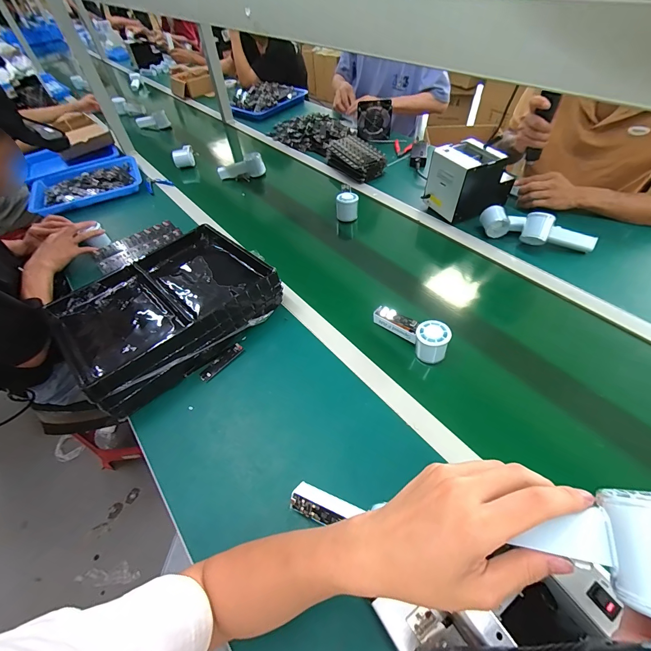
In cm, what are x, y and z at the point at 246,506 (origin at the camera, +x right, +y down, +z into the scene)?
(-11.2, 25.6, 45.5)

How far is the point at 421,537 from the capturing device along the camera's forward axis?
21.8 cm

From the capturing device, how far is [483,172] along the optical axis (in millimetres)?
752

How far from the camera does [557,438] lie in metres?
0.538

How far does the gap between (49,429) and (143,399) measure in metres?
0.679

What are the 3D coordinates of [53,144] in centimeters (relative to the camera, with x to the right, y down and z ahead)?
(-62.1, -41.5, 73.6)

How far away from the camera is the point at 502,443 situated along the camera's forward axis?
1.899 feet

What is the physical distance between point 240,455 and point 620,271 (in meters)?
0.860

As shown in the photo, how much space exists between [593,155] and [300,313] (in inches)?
36.13

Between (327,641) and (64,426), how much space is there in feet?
3.243

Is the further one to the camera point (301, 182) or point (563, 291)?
point (301, 182)

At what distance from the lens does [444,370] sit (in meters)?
0.640

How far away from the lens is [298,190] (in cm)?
206.2

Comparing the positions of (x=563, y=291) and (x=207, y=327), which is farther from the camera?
(x=563, y=291)

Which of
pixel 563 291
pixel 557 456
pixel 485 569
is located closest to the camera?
pixel 485 569

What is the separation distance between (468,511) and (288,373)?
406 millimetres

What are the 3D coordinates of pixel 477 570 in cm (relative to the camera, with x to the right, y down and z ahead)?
(10.1, 16.3, 21.4)

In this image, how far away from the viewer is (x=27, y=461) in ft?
4.029

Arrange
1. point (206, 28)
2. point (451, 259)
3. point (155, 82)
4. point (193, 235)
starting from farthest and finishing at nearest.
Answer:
point (155, 82), point (206, 28), point (451, 259), point (193, 235)

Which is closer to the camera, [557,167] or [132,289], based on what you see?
[132,289]

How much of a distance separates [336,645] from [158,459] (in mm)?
347

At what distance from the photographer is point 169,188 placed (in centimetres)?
103.7

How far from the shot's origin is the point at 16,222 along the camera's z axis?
1.460 metres
